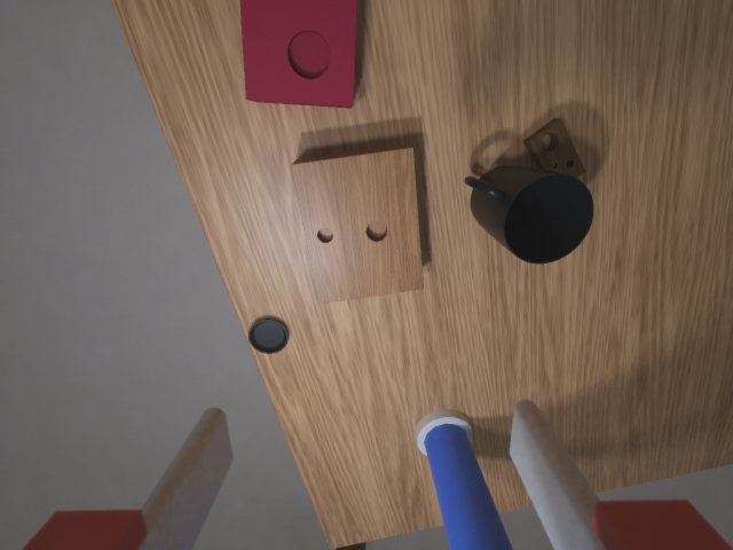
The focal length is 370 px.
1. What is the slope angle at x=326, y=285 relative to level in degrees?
0
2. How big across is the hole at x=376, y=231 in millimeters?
24
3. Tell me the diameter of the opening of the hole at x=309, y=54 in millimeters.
40
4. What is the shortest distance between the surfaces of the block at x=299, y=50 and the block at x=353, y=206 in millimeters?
46
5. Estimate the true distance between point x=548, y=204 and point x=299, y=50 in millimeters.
318
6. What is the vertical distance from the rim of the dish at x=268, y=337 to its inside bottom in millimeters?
7
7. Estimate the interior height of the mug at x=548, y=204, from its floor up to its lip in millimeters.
109
